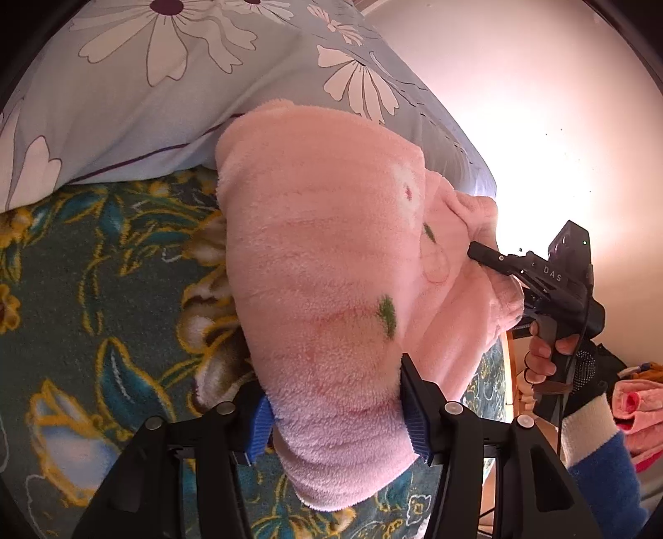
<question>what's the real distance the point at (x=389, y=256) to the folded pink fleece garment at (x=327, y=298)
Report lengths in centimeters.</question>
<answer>roughly 3.5 cm</answer>
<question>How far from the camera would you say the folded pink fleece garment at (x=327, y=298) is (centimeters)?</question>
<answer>That's 9.6 cm.</answer>
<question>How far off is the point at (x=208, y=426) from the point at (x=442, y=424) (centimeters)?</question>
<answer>Around 8.3 cm.</answer>
